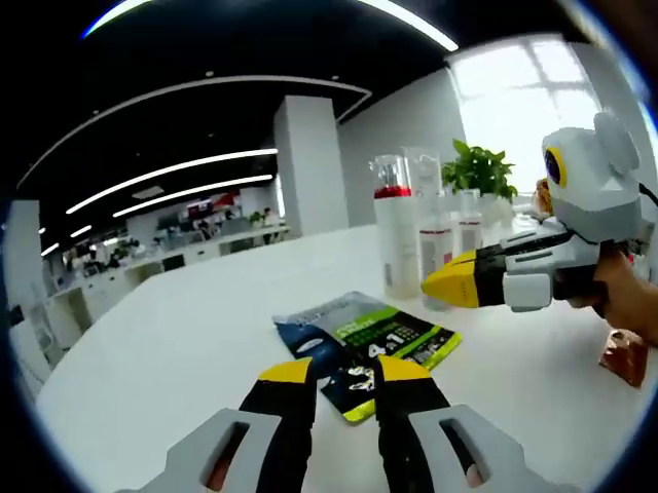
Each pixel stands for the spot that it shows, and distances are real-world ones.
Query: How much is the distance from the spot at (343, 255) to the spot at (425, 158)?
Result: Approximately 314 millimetres.
Query: In this photo, does the spot at (474, 234) lie less than 90 millimetres from the point the shot was taken from? Return a boolean.
Result: False
Query: What's the depth of the spot at (386, 145) in this frame?
Result: Approximately 2903 millimetres.
Query: The spot at (343, 255) is how far from the camera?
Result: Approximately 526 millimetres.
Query: Which is closer to the camera if you compare the spot at (425, 158) and the spot at (521, 295)?
Result: The spot at (521, 295).
Query: What's the range from the camera to the spot at (288, 221)?
Result: Approximately 3094 millimetres.
Query: Depth estimate for the spot at (268, 196), please.
Result: Approximately 4829 millimetres.
